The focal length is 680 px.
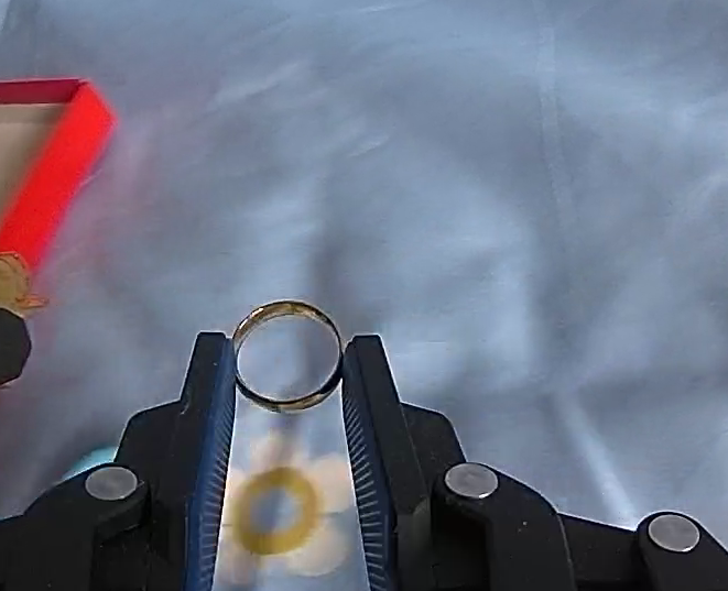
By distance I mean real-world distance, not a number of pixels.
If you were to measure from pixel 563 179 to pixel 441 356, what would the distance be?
0.062 metres

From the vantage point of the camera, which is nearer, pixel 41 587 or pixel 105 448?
pixel 41 587

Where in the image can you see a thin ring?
[289, 353]

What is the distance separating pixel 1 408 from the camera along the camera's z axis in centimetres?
21.8

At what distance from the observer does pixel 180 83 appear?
27.4cm

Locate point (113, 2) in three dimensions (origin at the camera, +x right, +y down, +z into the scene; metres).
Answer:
(-0.133, -0.154, 0.320)

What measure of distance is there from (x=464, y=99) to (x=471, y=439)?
110mm

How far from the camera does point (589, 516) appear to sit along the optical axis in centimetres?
14.7

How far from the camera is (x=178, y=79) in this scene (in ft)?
0.899

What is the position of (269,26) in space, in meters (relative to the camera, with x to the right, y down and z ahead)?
(-0.038, -0.109, 0.258)

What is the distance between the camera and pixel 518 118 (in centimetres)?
20.2

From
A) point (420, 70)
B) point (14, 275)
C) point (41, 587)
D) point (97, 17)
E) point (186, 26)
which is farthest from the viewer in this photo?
point (97, 17)

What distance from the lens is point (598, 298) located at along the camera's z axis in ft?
0.570

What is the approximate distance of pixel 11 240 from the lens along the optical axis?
236 millimetres

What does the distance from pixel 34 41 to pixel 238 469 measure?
299 mm

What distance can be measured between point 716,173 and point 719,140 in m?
0.011

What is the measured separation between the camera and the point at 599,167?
0.611 ft

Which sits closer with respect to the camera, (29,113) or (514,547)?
(514,547)
